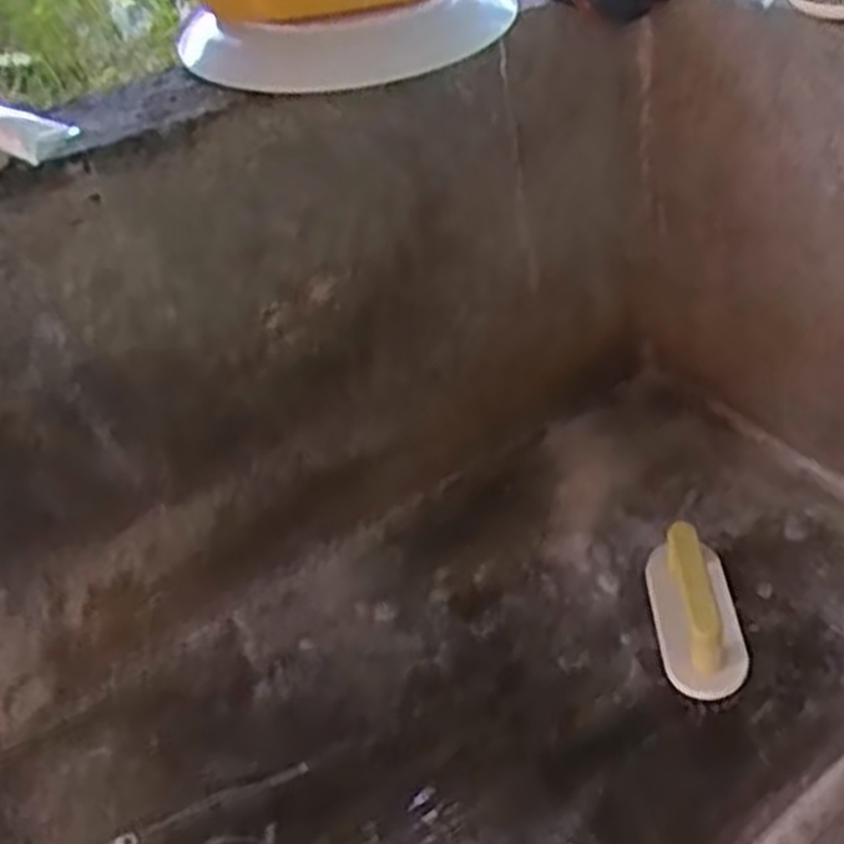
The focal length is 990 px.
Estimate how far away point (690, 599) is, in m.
0.698
